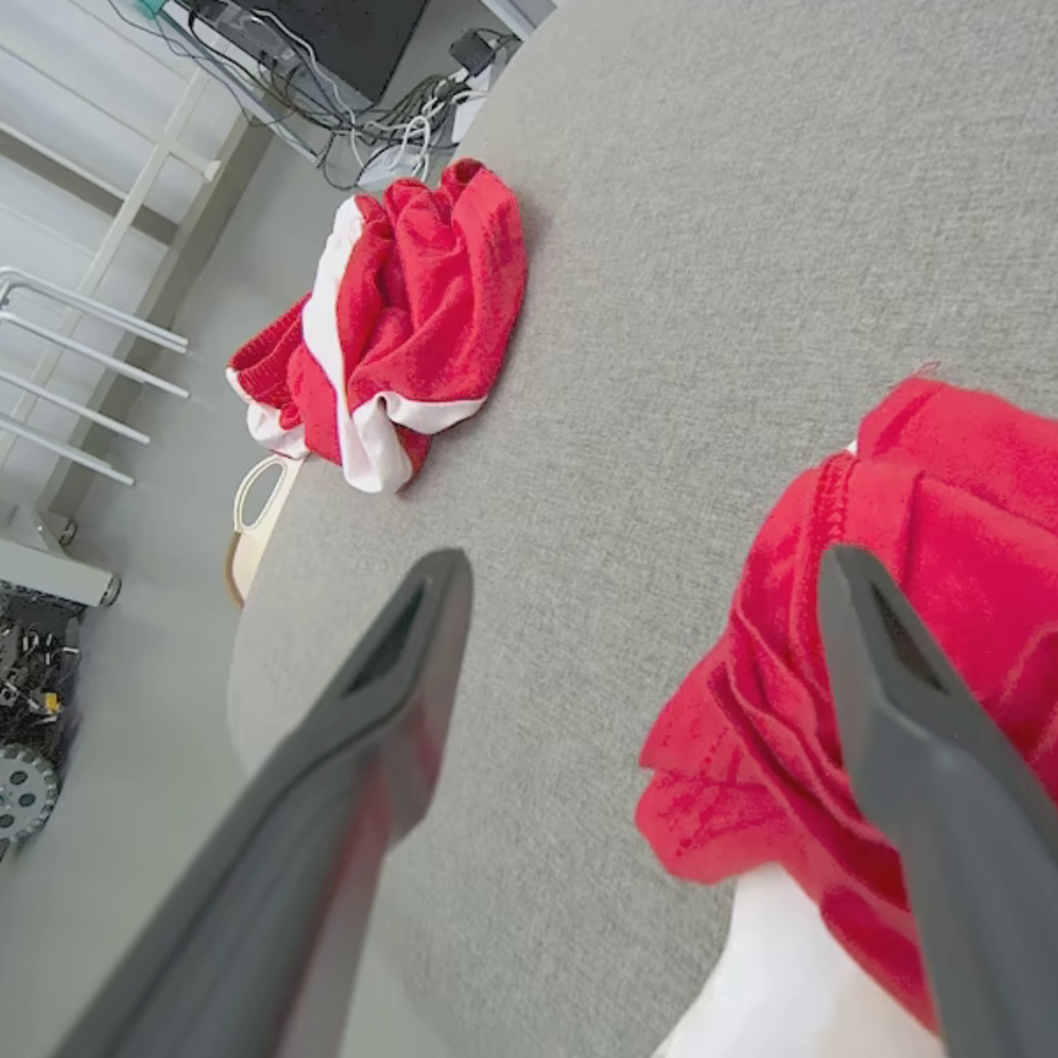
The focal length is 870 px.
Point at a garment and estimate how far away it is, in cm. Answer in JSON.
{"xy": [374, 364], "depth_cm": 33.5}
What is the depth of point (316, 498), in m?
0.45
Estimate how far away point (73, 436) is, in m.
2.48
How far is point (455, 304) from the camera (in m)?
0.35
